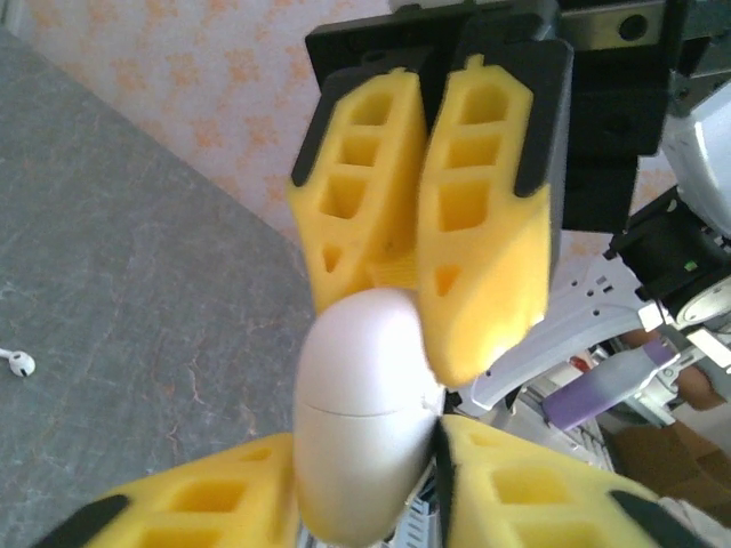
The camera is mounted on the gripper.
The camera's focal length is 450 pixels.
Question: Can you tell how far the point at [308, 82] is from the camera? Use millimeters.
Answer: 645 mm

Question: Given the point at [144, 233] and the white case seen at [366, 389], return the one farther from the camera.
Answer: the point at [144, 233]

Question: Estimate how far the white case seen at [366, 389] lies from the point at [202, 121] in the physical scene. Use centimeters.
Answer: 72.6 cm

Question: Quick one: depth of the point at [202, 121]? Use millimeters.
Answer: 701 mm

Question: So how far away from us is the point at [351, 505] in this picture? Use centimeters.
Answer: 7.3 cm

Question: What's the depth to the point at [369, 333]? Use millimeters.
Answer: 72 mm

